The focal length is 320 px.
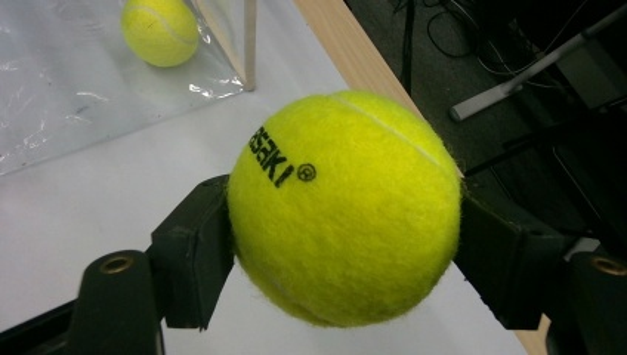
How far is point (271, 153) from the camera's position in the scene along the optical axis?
0.078 m

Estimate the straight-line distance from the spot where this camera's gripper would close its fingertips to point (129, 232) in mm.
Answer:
231

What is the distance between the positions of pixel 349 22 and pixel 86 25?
0.325 metres

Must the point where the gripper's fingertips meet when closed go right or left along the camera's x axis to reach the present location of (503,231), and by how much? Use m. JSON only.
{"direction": "right", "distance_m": 0.034}

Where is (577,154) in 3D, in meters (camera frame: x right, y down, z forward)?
(0.719, -0.061, 0.867)

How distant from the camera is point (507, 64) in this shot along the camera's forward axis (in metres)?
1.568

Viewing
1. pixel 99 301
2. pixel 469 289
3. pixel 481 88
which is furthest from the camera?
pixel 481 88

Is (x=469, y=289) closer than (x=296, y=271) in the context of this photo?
No

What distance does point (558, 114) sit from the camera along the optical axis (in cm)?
159.0

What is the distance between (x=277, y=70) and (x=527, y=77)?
142.0 cm

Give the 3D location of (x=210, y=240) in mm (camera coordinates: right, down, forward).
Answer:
(-24, 15, 76)

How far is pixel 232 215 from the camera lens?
8.4 cm

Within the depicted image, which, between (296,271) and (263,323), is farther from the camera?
(263,323)

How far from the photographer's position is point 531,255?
68 mm

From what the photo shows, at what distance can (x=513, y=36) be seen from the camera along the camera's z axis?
5.462ft

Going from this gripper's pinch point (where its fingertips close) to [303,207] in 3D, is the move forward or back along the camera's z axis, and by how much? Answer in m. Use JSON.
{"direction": "back", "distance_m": 0.041}

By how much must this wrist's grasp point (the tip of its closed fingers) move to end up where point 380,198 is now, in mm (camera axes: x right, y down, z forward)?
(6, -2, -44)

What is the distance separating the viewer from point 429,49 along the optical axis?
146.1cm

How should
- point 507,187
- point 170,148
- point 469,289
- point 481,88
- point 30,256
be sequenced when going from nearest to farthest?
1. point 30,256
2. point 170,148
3. point 469,289
4. point 507,187
5. point 481,88

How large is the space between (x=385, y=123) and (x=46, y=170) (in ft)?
1.004

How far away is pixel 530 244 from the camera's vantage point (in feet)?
0.220

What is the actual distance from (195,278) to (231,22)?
1.193ft

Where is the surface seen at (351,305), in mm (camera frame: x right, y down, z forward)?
(9, 29, 72)

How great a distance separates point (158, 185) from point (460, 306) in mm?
331

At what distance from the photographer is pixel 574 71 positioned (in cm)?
123.1

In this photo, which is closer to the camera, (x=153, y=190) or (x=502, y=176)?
(x=153, y=190)

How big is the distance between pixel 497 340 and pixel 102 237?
40.2 centimetres
